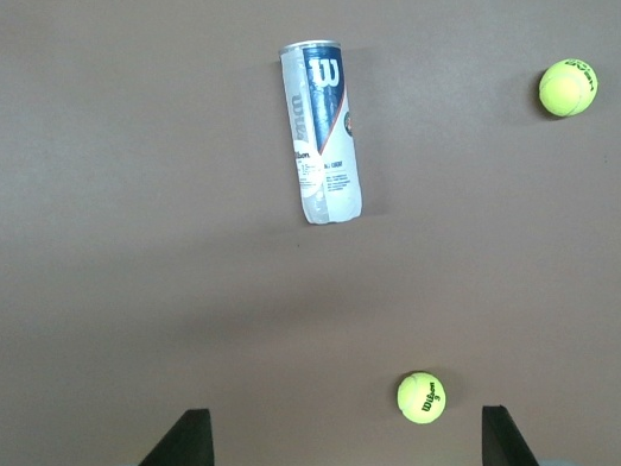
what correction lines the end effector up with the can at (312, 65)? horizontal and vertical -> 5.9 cm to the left and 22.0 cm up.
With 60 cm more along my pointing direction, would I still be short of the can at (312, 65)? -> No.
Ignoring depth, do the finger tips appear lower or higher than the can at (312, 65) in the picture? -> Lower.
